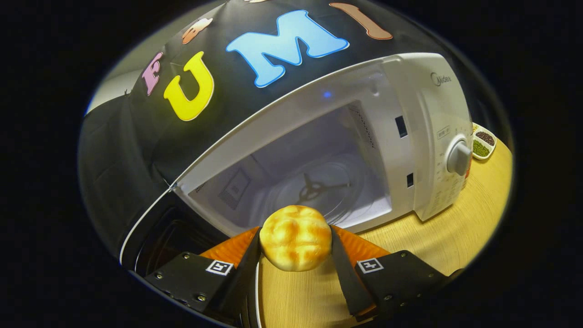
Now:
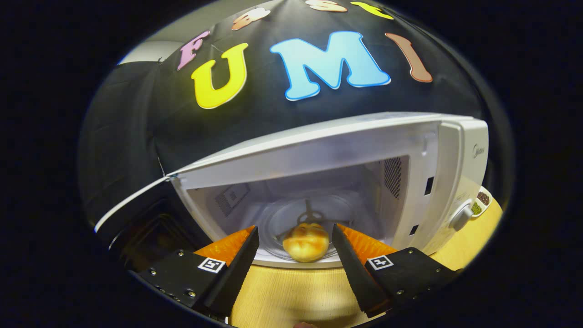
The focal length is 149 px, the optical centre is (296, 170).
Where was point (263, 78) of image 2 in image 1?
[230, 76]
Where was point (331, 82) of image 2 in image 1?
[293, 60]
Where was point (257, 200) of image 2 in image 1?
[260, 187]
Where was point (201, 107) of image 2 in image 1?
[184, 121]
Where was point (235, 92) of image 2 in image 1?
[209, 97]
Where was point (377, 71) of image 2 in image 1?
[333, 39]
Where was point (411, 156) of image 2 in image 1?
[361, 100]
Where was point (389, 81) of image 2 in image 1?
[348, 45]
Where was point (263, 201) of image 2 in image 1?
[266, 187]
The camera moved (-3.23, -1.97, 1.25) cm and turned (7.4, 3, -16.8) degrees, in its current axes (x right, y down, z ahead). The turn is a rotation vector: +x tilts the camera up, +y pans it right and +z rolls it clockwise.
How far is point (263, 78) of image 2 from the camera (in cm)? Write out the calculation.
In image 1: (230, 76)
Lens distortion: too large to triangulate
Estimated depth ≈ 41.8 cm
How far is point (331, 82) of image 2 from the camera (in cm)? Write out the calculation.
In image 1: (293, 60)
Lens distortion: too large to triangulate
Estimated depth ≈ 37.8 cm
